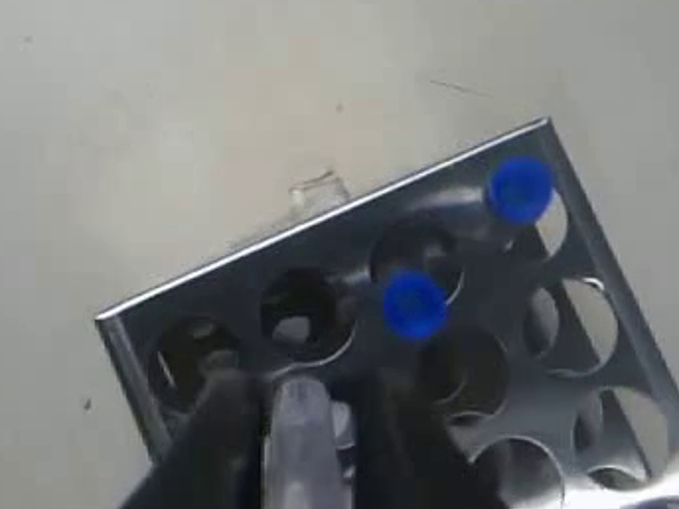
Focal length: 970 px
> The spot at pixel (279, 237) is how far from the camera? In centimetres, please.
20.5
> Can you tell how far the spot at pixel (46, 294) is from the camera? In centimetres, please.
28.4
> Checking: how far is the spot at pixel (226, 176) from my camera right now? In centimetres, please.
29.2
